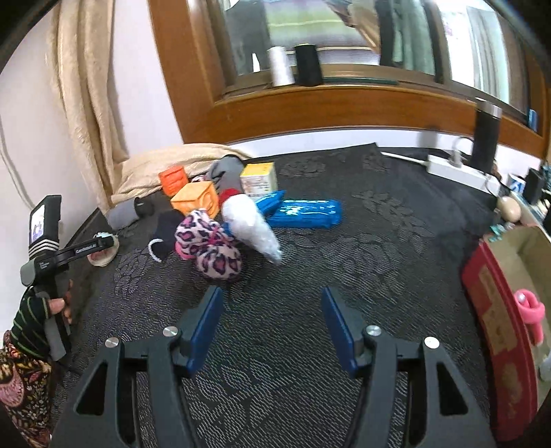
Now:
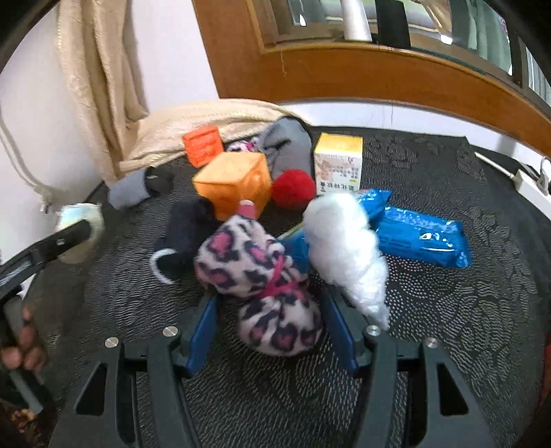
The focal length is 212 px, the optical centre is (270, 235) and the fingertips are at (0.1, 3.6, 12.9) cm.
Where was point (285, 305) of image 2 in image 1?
[218, 246]
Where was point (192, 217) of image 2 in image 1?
[171, 220]
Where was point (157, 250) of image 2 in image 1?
[151, 240]
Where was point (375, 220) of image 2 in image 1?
[275, 208]
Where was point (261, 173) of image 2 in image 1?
[211, 193]
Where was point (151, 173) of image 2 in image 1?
[138, 201]
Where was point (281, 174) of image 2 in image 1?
[222, 193]
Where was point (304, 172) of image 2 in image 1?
[235, 190]
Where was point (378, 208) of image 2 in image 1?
[275, 201]
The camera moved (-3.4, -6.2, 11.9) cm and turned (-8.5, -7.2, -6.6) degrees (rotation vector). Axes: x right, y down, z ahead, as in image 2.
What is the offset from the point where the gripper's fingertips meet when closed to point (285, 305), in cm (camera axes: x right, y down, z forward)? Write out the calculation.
In image 1: (218, 246)
Lens distortion: small
With the camera's turn undone = (218, 246) rotated by (8.5, 7.2, 6.6) degrees = (246, 210)
Shift in y = 210 - 305 = -95 px
Pixels from centre = 210 - 235 = -25 px
Depth = (focal length * move down - pixels from centre * move ahead) / shift = (212 * (-6.2) - (-25) * 11.9) / (-95) = (-1314.4 - (-297.5)) / (-95) = -1016.9 / (-95) = 10.7 cm
Right of the camera: about 0.7 cm
Down from the camera: about 3.7 cm
From the fingertips = (right, down, depth) - fingertips = (0.7, 3.7, 10.7) - (0.1, 3.6, 12.9) = (0.6, 0.1, -2.2) cm
Between the fingers? yes
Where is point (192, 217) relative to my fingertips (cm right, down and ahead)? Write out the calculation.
In image 1: (171, 220)
Lens distortion: too large to triangulate
Depth by eye: about 16.1 cm
Right of the camera: about -6.3 cm
Down from the camera: about -1.4 cm
From the fingertips = (right, down, depth) - fingertips = (-6.3, -1.4, 16.1) - (0.1, 3.6, 12.9) = (-6.4, -5.0, 3.2) cm
Between the fingers? no
